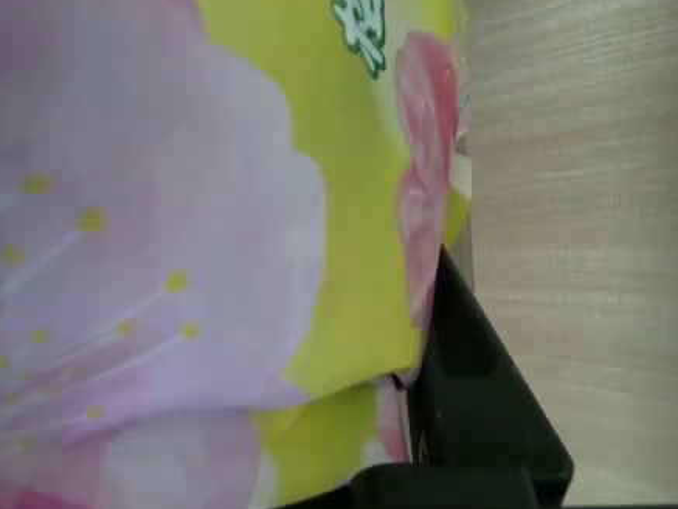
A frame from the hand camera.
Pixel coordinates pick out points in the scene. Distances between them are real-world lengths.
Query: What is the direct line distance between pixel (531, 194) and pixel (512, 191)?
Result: 0.016 meters
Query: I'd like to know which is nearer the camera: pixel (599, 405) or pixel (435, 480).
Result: Pixel (435, 480)
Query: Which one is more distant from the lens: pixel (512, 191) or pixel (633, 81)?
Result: Pixel (512, 191)
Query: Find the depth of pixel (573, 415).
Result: 0.397 meters
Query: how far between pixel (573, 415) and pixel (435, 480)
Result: 0.386 meters
